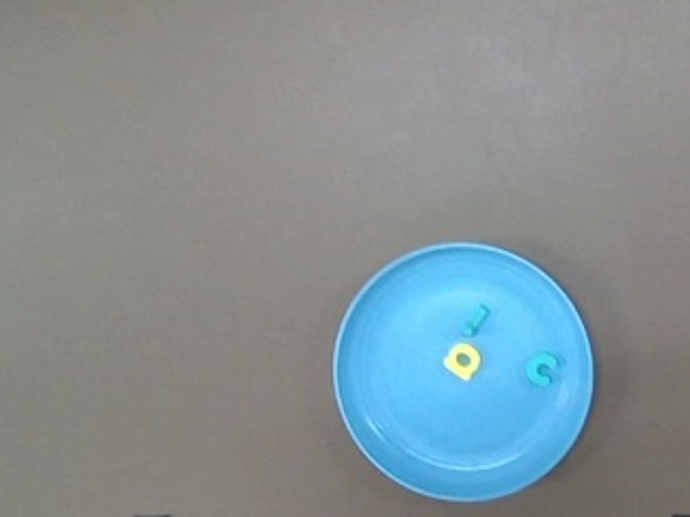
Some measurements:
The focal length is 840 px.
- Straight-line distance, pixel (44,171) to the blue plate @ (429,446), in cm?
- Approx. 38.3 centimeters.
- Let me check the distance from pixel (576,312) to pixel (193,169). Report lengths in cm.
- Approx. 32.3 centimeters.
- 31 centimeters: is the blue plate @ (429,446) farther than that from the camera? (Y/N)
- Y.
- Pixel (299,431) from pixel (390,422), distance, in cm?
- Approx. 7.7 centimeters.
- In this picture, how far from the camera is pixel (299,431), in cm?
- Approx. 69.3 centimeters.
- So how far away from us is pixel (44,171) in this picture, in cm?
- Approx. 72.5 centimeters.
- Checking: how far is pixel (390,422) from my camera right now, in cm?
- Approx. 66.6 centimeters.
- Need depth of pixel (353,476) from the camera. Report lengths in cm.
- Approx. 68.5 centimeters.
